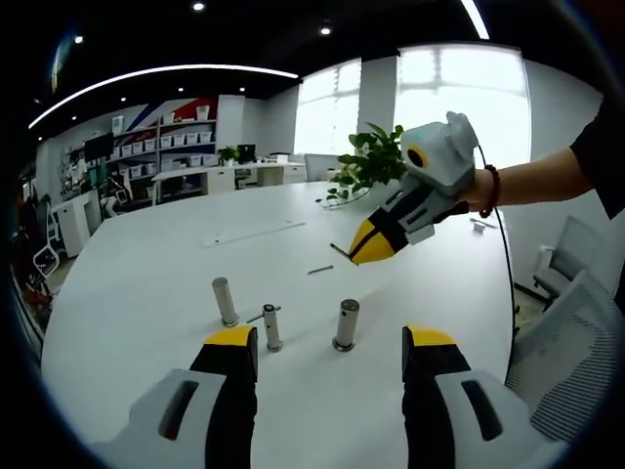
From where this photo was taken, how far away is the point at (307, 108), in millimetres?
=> From the viewpoint of this photo, the point at (307, 108) is 3777 millimetres away.
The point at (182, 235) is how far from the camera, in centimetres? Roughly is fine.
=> Seen from the camera, the point at (182, 235) lies at a depth of 46 centimetres.
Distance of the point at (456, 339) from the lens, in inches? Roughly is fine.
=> The point at (456, 339) is at a depth of 9 inches.
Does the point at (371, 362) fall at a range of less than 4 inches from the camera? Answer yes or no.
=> No
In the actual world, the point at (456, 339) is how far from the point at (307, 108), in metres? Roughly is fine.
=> distance from the point at (456, 339) to the point at (307, 108) is roughly 4.61 metres
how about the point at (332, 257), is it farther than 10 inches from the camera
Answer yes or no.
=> Yes
